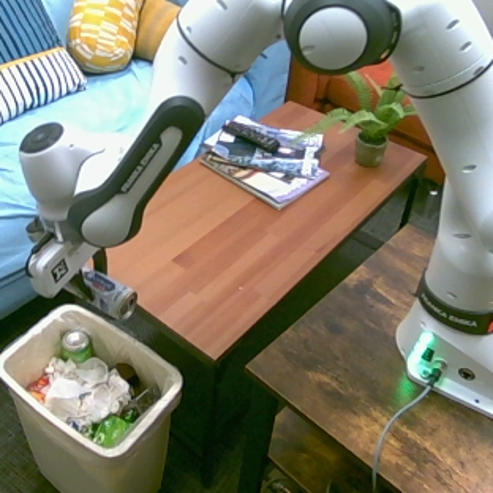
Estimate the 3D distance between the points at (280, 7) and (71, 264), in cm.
51.9
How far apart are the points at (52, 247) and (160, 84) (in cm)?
33.9
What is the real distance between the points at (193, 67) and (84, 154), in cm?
22.6
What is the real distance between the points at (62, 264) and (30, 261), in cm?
5.8
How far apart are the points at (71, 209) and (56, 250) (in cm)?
7.7
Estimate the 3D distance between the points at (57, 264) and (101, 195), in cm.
21.5
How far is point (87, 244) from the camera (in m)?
1.02
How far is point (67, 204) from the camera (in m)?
0.92
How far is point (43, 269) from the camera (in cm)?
94.6
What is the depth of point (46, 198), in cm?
90.5
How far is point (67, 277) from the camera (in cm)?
99.6
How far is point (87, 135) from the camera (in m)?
0.90
